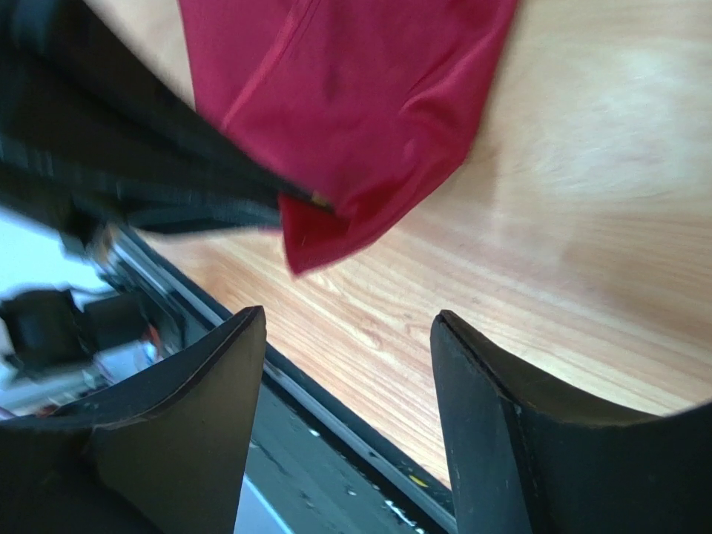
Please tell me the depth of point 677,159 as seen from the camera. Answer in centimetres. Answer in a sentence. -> Seen from the camera, point 677,159 lies at a depth of 13.1 cm.
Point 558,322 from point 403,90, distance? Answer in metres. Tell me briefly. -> Straight-line distance, point 558,322 to point 403,90: 0.109 m.
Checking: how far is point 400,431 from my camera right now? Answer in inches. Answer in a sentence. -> In camera coordinates, point 400,431 has a depth of 10.0 in.
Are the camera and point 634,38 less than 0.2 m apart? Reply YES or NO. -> YES
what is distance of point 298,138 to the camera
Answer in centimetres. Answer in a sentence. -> Point 298,138 sits 25.3 cm from the camera.
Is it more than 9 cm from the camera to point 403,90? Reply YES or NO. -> YES
